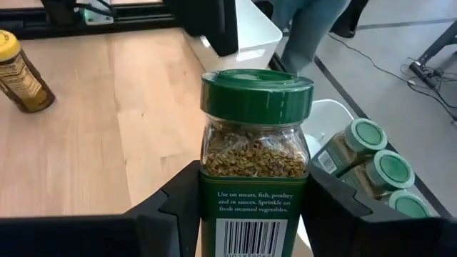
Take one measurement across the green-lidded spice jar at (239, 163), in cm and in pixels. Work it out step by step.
Actual size ≈ 3.9 cm
Edges: (201, 163), (307, 163)
Apparent size = 307 − 201 = 106 px
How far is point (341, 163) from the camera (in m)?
0.287
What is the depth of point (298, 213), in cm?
9.0
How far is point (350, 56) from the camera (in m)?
1.974
